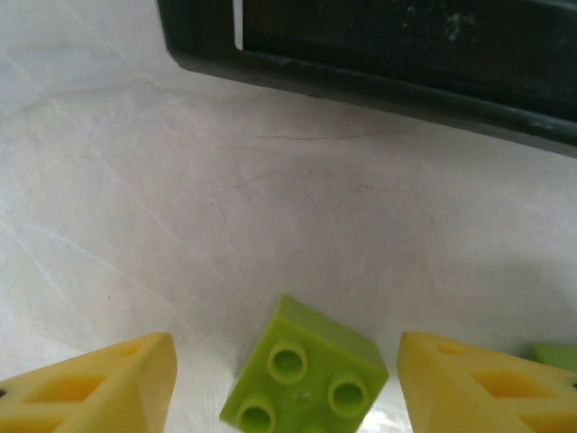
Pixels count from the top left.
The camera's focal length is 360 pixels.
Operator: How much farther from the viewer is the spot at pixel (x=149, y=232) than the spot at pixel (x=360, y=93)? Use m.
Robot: 0.035
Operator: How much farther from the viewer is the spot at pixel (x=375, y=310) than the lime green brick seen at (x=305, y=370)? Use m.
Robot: 0.020
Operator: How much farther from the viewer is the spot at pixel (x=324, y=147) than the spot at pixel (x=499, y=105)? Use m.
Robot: 0.035
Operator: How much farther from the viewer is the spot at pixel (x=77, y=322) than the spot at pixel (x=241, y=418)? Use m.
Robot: 0.025
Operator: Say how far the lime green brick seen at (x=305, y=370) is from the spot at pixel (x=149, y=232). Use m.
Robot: 0.060
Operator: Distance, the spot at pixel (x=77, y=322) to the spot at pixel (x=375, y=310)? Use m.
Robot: 0.091
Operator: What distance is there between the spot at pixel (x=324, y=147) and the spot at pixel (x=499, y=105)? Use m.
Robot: 0.045
